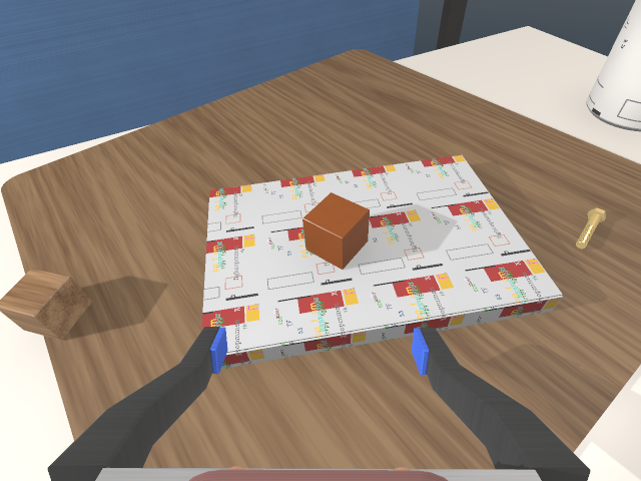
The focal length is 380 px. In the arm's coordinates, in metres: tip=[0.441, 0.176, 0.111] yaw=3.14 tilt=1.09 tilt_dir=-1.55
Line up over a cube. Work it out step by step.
Cube: at (337, 229)
Spot straight below the gripper: (326, 399)
Gap right in the picture ≈ 0.008 m
Gap up in the picture ≈ 0.076 m
Picture right, in the arm's axes = (cos(yaw), sin(yaw)) = (cos(3.14), sin(3.14)) = (-1.000, 0.002)
Picture up, in the arm's axes = (-sin(yaw), cos(yaw)) = (-0.002, -1.000)
Move = gap right × picture right + gap up × picture up = 0.008 × (-1.000, 0.002) + 0.076 × (-0.002, -1.000) = (-0.008, -0.076) m
Goal = tip + move = (0.441, 0.176) + (-0.008, -0.076) = (0.433, 0.100) m
Length of the move = √((-0.008)² + (-0.076)²) = 0.076 m
Lined up before the move (within 0.02 m)? 0.076 ≥ 0.02, so no
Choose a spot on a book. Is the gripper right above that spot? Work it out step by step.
Book: at (388, 286)
Spot straight below the gripper: (326, 399)
Gap right in the picture ≈ 0.036 m
Gap up in the picture ≈ 0.057 m
Picture right, in the arm's axes = (cos(yaw), sin(yaw)) = (cos(3.14), sin(3.14)) = (-1.000, 0.002)
Picture up, in the arm's axes = (-sin(yaw), cos(yaw)) = (-0.002, -1.000)
Move = gap right × picture right + gap up × picture up = 0.036 × (-1.000, 0.002) + 0.057 × (-0.002, -1.000) = (-0.036, -0.057) m
Goal = tip + move = (0.441, 0.176) + (-0.036, -0.057) = (0.405, 0.119) m
Length of the move = √((-0.036)² + (-0.057)²) = 0.067 m
Lined up (within 0.02 m)? 0.067 ≥ 0.02, so no
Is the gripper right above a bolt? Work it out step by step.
Bolt: at (590, 226)
Spot straight below the gripper: (326, 399)
Gap right in the picture ≈ 0.176 m
Gap up in the picture ≈ 0.105 m
Picture right, in the arm's axes = (cos(yaw), sin(yaw)) = (cos(3.14), sin(3.14)) = (-1.000, 0.002)
Picture up, in the arm's axes = (-sin(yaw), cos(yaw)) = (-0.002, -1.000)
Move = gap right × picture right + gap up × picture up = 0.176 × (-1.000, 0.002) + 0.105 × (-0.002, -1.000) = (-0.176, -0.105) m
Goal = tip + move = (0.441, 0.176) + (-0.176, -0.105) = (0.265, 0.071) m
Length of the move = √((-0.176)² + (-0.105)²) = 0.205 m
Lined up (within 0.02 m)? 0.205 ≥ 0.02, so no
